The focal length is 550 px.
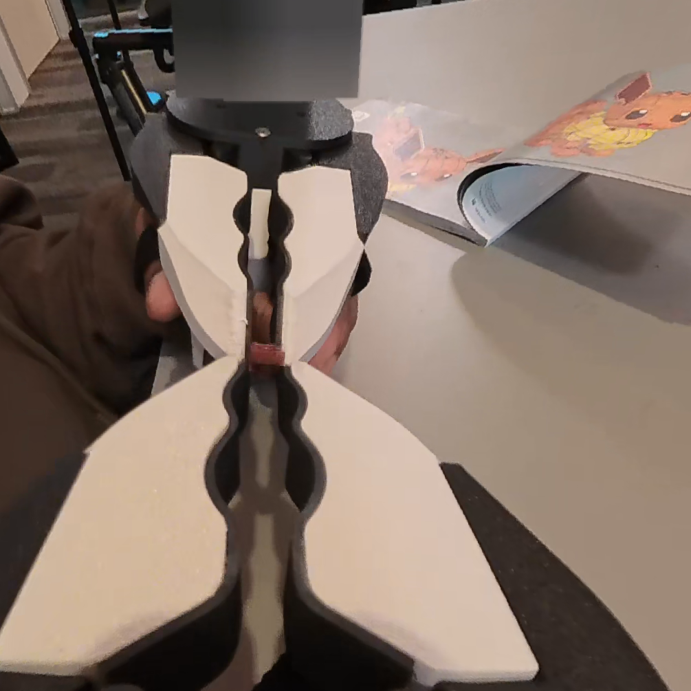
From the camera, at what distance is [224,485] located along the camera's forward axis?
0.097 meters

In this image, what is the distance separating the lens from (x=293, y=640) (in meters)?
0.073

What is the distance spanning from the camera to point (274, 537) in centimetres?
22.0

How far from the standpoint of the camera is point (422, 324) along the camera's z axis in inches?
12.25

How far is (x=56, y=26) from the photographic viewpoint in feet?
12.146

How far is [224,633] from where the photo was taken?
6.7 centimetres

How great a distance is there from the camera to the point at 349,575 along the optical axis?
0.073 m

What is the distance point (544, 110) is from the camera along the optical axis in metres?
0.485
